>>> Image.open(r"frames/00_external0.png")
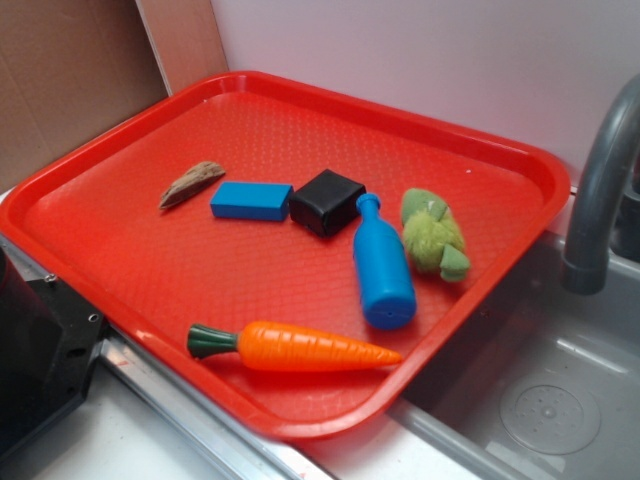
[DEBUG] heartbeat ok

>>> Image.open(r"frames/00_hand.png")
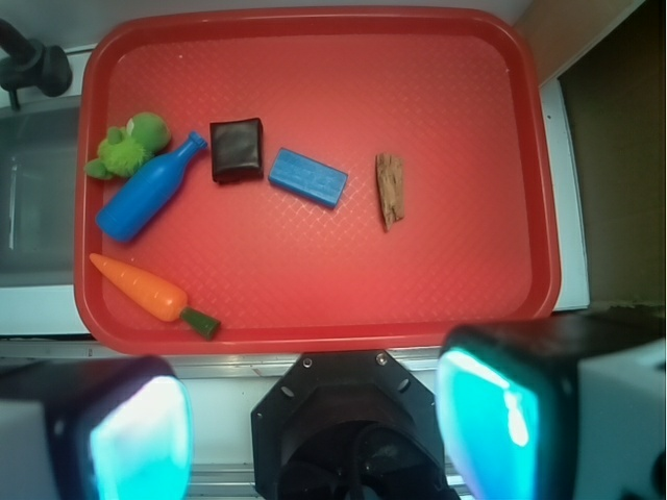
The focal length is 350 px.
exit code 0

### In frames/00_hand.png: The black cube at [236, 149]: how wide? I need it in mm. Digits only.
41

